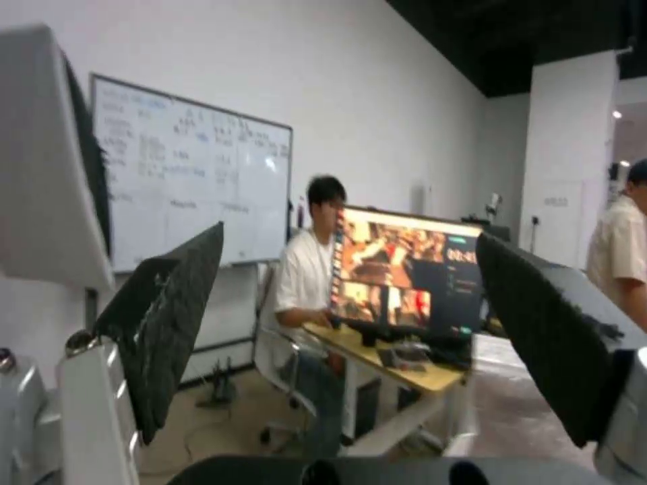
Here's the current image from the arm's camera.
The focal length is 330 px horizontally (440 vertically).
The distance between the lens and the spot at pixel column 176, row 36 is 237 centimeters.
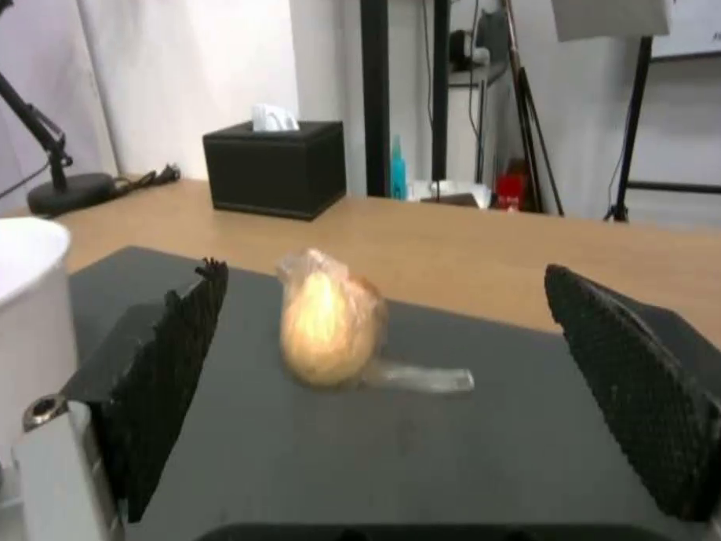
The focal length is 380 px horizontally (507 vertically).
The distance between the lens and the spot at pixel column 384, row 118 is 75 centimeters.
